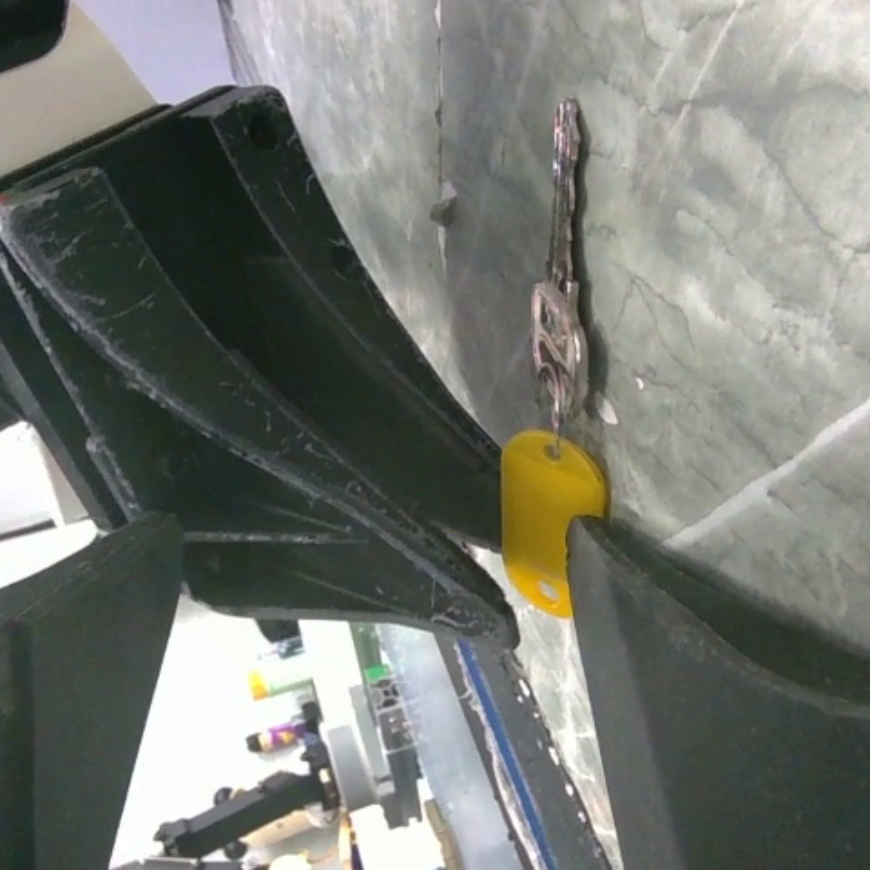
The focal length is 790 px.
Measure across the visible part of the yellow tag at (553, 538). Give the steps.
True size ≈ 3.8 cm
Edges: (553, 437), (553, 615)
Apparent size = 615 - 437 = 178 px
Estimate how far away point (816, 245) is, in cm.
7.8
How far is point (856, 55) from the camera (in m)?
0.068
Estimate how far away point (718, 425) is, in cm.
10.4
